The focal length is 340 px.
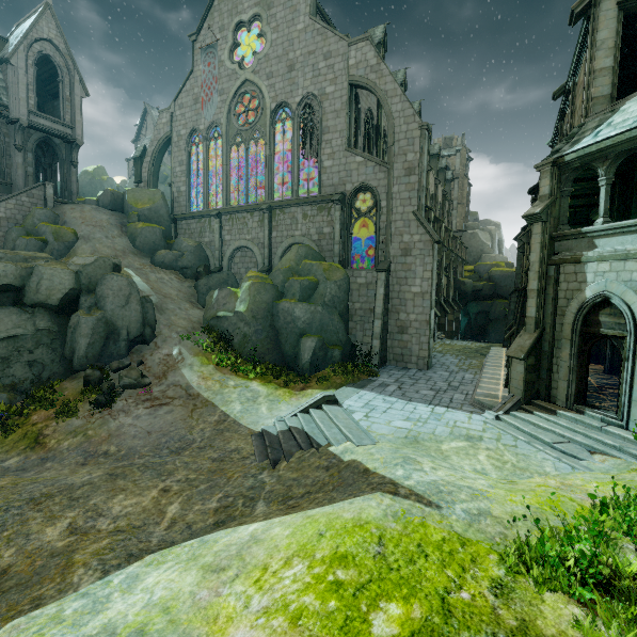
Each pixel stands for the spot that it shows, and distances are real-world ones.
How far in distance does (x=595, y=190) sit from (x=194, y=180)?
58.9 meters

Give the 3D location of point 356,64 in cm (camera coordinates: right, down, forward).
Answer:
(237, -1576, 2103)

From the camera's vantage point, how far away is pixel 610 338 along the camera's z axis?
10558mm

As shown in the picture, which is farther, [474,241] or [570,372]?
[474,241]

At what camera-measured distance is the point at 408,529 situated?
542cm

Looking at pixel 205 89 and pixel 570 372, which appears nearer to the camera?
pixel 570 372

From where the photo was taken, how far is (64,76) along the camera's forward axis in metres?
27.0

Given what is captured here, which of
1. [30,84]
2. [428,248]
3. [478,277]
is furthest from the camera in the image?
[478,277]

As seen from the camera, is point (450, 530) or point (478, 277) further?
point (478, 277)

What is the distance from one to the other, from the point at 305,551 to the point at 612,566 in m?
4.47

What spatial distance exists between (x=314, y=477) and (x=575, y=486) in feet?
20.0

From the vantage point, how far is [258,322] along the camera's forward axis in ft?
65.2

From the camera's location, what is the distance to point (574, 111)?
15.7 metres

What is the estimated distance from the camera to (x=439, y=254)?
3641 centimetres

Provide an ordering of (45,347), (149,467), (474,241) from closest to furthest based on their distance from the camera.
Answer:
1. (149,467)
2. (45,347)
3. (474,241)

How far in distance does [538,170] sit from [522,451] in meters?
9.88

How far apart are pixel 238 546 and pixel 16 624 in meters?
3.19

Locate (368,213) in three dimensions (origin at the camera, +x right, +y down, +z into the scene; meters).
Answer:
(3.17, -6.65, 21.60)

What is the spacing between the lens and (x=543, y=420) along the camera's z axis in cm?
1146

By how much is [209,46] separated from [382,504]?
33.8m

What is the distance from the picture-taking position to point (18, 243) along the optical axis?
883 inches

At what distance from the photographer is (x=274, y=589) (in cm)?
469

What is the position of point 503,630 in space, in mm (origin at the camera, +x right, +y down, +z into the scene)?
(1942, 3275, 3633)
